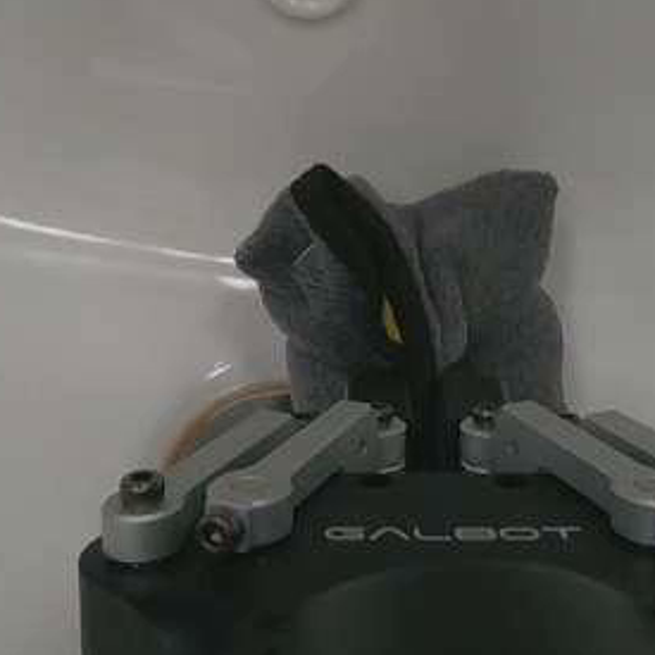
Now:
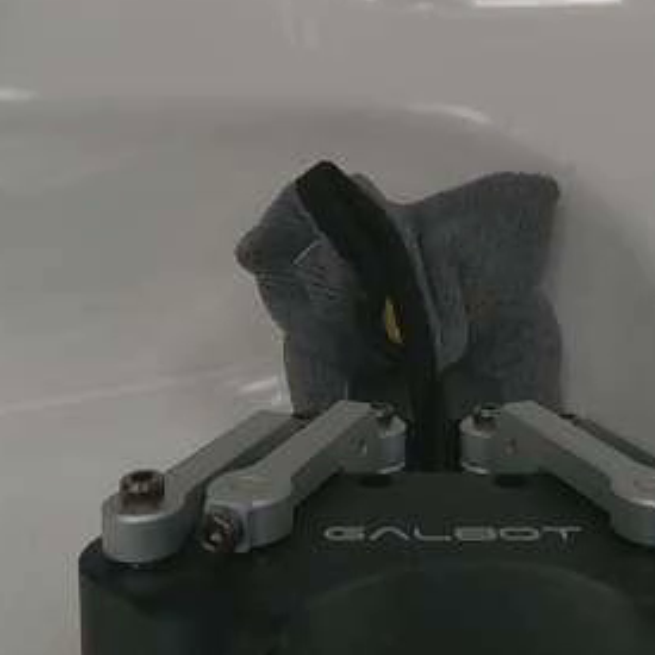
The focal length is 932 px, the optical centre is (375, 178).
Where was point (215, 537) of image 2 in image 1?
on the gripper
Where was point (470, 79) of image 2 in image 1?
out of view
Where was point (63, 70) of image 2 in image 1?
out of view
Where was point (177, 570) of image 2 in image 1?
on the gripper
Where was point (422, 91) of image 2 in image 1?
out of view
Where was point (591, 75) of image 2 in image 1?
out of view
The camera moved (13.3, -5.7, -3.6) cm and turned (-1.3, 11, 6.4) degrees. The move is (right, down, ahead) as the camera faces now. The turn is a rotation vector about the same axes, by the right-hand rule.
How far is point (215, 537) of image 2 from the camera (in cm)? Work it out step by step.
Same point in image 1: it moves with the camera, so can't triangulate
Depth by eye ~ 11.7 cm
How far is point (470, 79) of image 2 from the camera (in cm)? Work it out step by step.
Same point in image 1: out of view, so can't triangulate
Depth by eye ~ 28.6 cm
